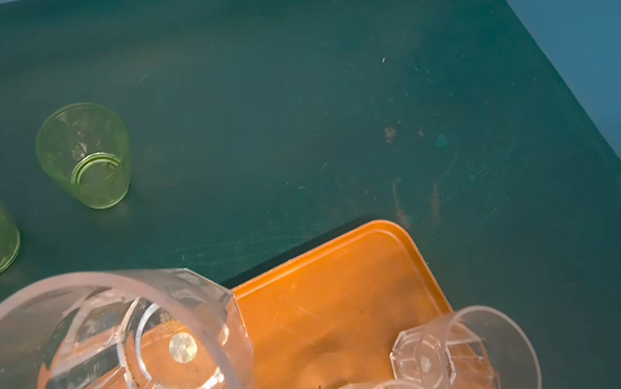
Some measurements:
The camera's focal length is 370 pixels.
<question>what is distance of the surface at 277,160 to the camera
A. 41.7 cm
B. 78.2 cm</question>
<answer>A. 41.7 cm</answer>
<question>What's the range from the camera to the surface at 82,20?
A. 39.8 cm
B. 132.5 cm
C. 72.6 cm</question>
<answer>A. 39.8 cm</answer>
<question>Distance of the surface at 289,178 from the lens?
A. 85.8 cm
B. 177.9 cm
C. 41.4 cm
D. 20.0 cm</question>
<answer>C. 41.4 cm</answer>
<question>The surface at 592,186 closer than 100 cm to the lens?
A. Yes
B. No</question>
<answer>A. Yes</answer>
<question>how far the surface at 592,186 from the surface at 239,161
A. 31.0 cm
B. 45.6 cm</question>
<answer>B. 45.6 cm</answer>
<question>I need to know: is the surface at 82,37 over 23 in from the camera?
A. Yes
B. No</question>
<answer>B. No</answer>
